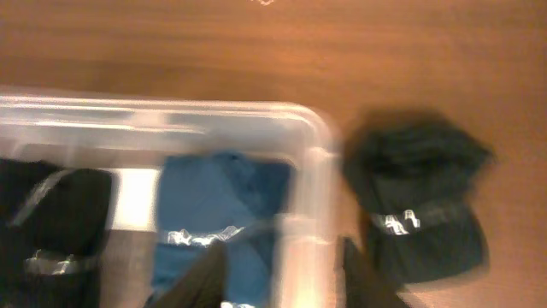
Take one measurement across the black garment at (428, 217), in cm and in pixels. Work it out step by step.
Actual size: about 15.7 cm
Endpoints: (408, 124), (442, 277)
Apparent size = sqrt((442 - 408)^2 + (277 - 124)^2) = 157 px
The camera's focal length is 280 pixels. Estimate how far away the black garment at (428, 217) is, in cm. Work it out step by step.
Distance from the camera = focal length * actual size / apparent size = 280 * 15.7 / 157 = 28.0 cm
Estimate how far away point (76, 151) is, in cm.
33.6
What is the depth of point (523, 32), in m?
0.318
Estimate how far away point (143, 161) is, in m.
0.326
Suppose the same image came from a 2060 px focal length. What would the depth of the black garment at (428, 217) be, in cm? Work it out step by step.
Distance from the camera = focal length * actual size / apparent size = 2060 * 15.7 / 157 = 206.0 cm
